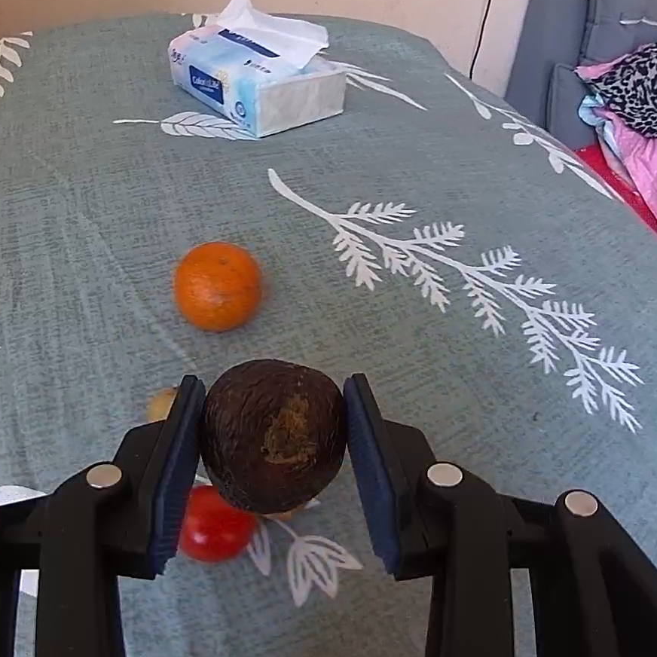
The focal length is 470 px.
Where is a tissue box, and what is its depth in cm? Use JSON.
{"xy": [256, 80], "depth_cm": 30.0}
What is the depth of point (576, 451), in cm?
17.4
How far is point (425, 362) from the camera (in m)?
0.21
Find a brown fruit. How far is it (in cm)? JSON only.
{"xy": [275, 438], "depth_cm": 10.4}
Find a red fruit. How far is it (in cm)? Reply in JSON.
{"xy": [212, 524], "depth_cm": 13.0}
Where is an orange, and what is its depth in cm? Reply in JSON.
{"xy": [218, 285], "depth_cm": 19.2}
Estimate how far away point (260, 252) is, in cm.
24.8
